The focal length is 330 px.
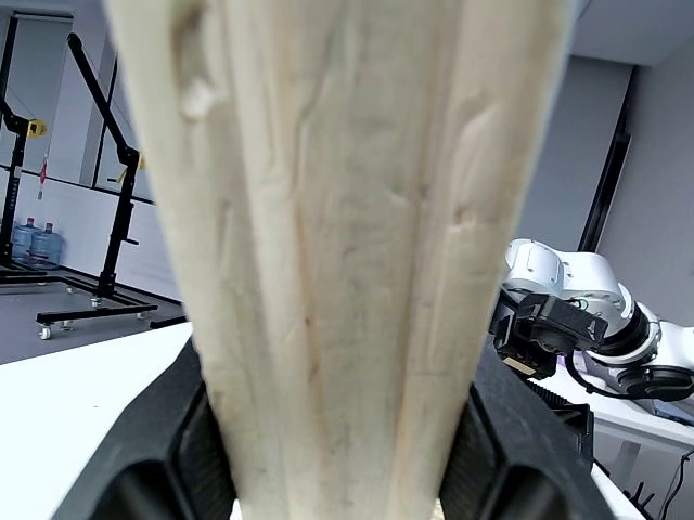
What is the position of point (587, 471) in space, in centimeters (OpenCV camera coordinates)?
(3.7, 2.9, 5.1)

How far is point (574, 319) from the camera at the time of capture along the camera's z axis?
0.19 m

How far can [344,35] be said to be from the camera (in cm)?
3.6

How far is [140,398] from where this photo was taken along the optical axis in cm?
6.1

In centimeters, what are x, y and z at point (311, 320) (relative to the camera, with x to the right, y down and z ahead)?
(-0.5, 0.6, 5.0)

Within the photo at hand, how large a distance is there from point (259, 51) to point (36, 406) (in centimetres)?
39.8

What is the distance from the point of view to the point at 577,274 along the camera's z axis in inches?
11.51

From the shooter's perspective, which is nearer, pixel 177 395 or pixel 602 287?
pixel 177 395

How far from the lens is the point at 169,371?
0.217 feet

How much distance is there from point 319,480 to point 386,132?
0.211ft

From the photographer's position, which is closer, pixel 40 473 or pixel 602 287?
pixel 40 473

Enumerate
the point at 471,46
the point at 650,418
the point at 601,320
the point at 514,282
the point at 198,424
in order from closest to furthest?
the point at 471,46 → the point at 198,424 → the point at 601,320 → the point at 514,282 → the point at 650,418

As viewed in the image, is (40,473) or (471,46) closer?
(471,46)

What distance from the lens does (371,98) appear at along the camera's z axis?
3.8cm

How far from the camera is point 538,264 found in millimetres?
278

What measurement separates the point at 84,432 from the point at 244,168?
347 millimetres

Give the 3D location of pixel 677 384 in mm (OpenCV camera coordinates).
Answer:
(346, 105, 340)

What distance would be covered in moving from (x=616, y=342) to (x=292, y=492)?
39.7cm

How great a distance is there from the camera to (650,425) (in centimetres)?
69.0

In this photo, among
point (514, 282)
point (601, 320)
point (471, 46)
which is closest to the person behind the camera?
point (471, 46)

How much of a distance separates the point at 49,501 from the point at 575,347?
0.35 metres

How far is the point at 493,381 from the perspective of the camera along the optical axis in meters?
0.06
